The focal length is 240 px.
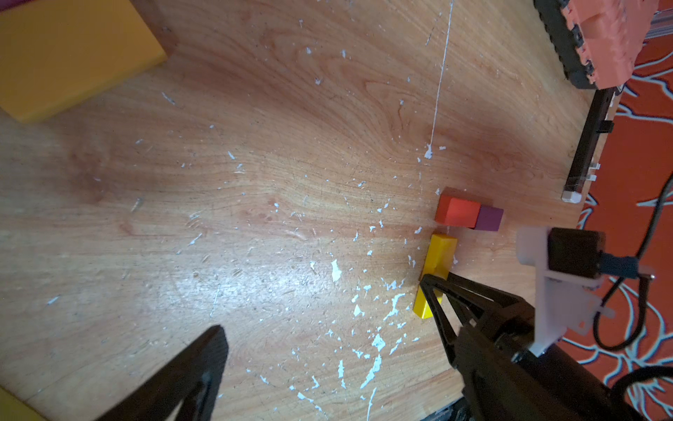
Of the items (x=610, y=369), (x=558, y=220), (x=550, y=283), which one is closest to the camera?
(x=550, y=283)

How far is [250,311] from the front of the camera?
173 mm

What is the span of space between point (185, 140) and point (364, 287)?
182 mm

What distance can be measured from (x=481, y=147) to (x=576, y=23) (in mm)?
161

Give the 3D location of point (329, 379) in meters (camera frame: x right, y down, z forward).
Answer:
(-0.010, 0.160, 0.231)

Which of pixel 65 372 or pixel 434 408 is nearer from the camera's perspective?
pixel 65 372

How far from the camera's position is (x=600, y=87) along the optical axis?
13.24 inches

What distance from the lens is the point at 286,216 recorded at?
172mm

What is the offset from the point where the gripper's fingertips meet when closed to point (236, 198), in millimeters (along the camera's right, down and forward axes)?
(-66, -54, 56)

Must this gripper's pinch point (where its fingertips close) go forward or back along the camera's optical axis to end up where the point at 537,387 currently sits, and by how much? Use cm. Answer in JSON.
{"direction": "back", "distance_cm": 3.1}

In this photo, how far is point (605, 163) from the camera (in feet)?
1.83

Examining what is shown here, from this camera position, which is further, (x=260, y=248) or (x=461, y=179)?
(x=461, y=179)

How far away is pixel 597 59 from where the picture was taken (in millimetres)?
295

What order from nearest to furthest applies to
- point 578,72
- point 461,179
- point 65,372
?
point 65,372, point 461,179, point 578,72

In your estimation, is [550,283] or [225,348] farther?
[550,283]

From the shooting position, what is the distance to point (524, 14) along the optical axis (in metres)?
0.27

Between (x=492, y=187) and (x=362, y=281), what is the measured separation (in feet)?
0.72

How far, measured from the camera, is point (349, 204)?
0.20 meters

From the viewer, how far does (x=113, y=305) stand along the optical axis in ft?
0.43

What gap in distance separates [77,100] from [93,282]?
85 millimetres

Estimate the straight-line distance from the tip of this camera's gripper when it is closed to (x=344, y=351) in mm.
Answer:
162

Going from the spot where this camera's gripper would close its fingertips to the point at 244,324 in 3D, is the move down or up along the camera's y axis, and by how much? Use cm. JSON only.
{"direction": "down", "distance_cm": 3.2}

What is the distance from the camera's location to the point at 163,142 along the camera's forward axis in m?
0.13

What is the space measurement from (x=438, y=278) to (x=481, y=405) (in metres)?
0.19

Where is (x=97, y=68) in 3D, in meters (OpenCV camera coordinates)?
(-0.101, -0.053, 0.098)

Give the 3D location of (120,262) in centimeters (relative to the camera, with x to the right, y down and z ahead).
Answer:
(-11.9, 3.0, 12.8)

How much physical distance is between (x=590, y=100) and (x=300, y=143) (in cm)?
54.9
